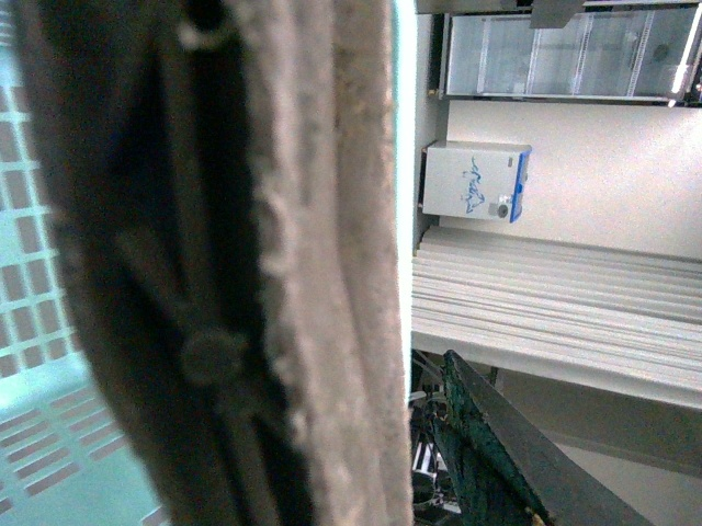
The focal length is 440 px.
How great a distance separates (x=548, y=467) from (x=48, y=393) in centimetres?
31.8

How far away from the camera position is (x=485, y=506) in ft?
0.251

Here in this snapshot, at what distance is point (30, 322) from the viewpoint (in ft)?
0.914

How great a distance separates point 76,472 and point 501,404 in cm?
28.4

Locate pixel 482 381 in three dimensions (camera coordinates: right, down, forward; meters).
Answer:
(0.026, 0.022, 0.085)

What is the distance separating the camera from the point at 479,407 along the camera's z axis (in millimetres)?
78

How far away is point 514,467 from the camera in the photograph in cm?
6.6

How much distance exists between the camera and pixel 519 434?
0.071m

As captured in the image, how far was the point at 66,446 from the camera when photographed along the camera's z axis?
0.271m

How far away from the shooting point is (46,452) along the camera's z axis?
0.264 meters

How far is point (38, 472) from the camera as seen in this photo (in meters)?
0.257

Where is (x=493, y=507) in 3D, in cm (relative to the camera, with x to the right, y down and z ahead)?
(2.4, 4.1, 7.4)

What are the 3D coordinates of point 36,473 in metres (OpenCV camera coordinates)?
(-0.185, 0.121, 0.256)

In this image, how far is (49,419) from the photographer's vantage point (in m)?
0.276

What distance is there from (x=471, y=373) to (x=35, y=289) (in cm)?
29.6
